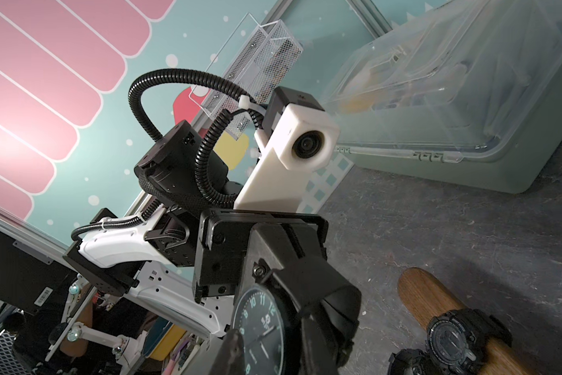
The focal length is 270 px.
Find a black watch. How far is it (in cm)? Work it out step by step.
Location: (460, 331)
Endpoints: (436, 362), (490, 315)
Size in the image = sqrt((490 - 436)^2 + (362 - 315)^2) = 72 px
Physical size ≈ 7.0 cm
Depth = focal length * physical size / size in the image = 270 * 7.0 / 72 = 26.2 cm
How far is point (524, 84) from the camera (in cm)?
33.1
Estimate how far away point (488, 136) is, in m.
0.337
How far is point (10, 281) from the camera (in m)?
0.771
